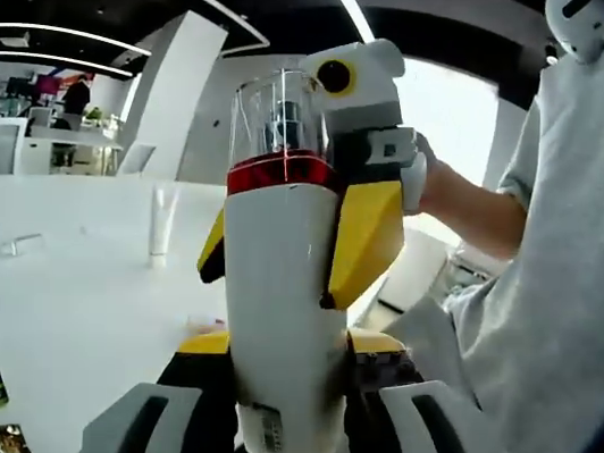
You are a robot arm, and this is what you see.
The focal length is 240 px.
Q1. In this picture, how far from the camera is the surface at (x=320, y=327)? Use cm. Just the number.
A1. 7.3

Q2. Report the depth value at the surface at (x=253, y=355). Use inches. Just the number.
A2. 2.8

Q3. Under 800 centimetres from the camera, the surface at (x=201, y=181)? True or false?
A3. true

